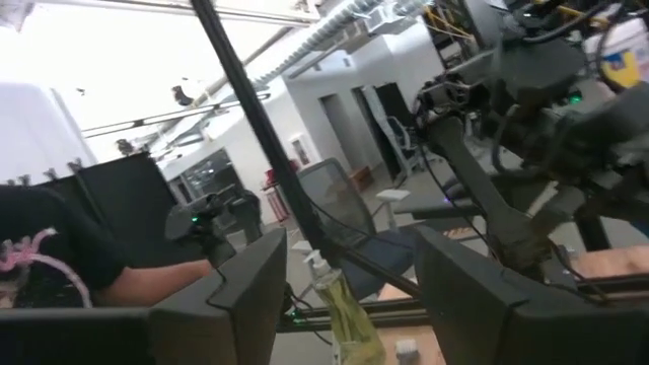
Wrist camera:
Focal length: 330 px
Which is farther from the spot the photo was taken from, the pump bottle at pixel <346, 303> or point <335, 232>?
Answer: That's point <335, 232>.
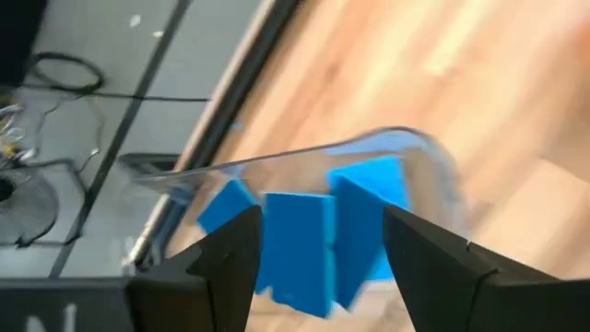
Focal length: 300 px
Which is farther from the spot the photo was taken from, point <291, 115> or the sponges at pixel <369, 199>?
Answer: That's point <291, 115>.
